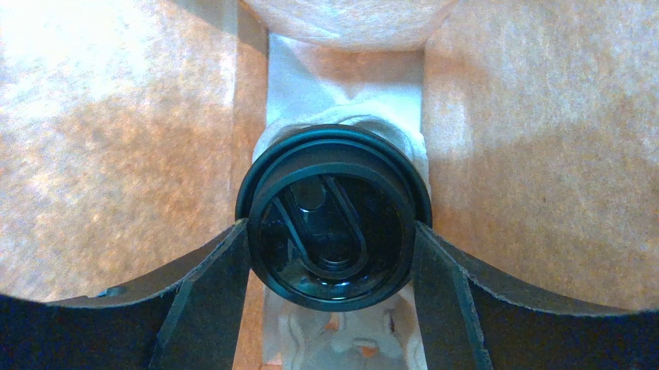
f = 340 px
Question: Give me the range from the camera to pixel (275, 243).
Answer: around 5.5 in

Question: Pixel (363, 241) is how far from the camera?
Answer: around 5.4 in

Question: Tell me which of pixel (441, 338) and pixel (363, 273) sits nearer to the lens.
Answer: pixel (441, 338)

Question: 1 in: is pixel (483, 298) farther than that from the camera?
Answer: yes

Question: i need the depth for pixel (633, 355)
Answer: around 1.7 in

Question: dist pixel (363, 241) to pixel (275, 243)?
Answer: around 1.4 in

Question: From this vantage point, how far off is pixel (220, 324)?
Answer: around 4.1 in

